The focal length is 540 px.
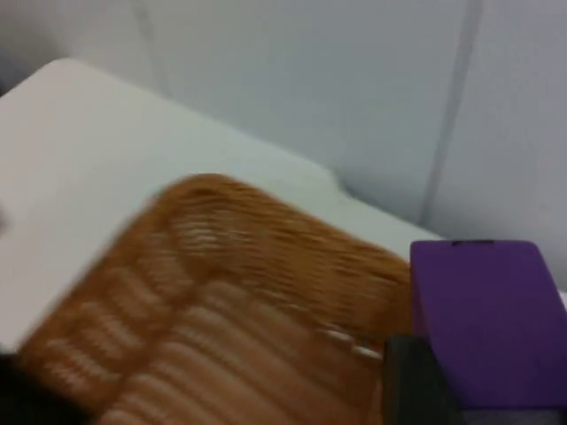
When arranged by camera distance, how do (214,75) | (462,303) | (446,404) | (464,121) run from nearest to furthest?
(446,404) → (462,303) → (464,121) → (214,75)

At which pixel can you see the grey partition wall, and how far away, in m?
(353, 88), 0.566 m

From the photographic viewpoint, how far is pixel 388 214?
0.648m

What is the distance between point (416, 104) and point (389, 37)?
0.074m

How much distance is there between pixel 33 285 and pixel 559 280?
1.909 feet

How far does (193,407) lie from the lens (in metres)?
0.507

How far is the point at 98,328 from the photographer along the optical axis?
50.7cm

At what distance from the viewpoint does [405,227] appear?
63.6 centimetres

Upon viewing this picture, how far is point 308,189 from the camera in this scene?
0.675 metres

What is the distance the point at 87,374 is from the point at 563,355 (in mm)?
467

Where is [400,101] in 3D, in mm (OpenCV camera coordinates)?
(118, -127, 544)

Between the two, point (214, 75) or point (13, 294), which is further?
point (214, 75)

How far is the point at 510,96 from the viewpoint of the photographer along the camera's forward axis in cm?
46.9

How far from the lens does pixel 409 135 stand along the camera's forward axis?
571 millimetres

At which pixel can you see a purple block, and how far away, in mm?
[488, 319], 115 mm

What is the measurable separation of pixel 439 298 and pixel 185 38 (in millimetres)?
609

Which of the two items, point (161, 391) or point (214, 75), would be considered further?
point (214, 75)

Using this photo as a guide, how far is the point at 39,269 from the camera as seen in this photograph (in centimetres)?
60.9

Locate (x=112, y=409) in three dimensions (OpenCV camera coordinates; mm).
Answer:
(-158, 170, 510)

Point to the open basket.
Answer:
[221, 310]
